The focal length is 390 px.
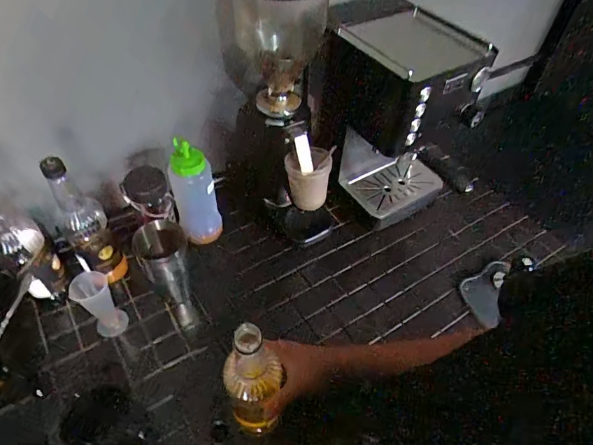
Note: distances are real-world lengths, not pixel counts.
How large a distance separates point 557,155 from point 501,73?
0.891 ft

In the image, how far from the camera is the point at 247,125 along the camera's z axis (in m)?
0.744

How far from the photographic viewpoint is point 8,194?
705 mm

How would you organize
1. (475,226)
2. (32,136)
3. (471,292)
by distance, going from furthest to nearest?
(475,226) → (471,292) → (32,136)

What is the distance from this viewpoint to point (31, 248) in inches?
25.76

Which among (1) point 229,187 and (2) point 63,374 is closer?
(2) point 63,374

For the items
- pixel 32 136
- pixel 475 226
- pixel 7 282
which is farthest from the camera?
pixel 475 226

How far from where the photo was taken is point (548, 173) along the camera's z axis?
89.2cm

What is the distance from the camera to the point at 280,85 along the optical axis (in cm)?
69.1

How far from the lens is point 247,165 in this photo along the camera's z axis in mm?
824

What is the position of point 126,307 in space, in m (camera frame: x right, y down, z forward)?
(-0.322, 0.161, 0.742)

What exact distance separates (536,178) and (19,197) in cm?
107.3

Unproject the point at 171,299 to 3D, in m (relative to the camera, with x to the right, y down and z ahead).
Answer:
(-0.236, 0.146, 0.742)

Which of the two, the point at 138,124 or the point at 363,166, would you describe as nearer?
the point at 138,124

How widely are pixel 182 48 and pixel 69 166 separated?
0.313 metres

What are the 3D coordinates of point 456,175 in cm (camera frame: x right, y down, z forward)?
(36.8, -10.7, 90.3)

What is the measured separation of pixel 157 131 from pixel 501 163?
29.82 inches

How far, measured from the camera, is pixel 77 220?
0.639 m

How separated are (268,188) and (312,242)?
0.494 ft

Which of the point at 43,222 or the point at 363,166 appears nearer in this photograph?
the point at 43,222

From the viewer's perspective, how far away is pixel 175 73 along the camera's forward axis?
70.8 cm

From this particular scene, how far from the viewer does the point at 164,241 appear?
2.224ft

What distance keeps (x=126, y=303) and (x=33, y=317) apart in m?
0.149
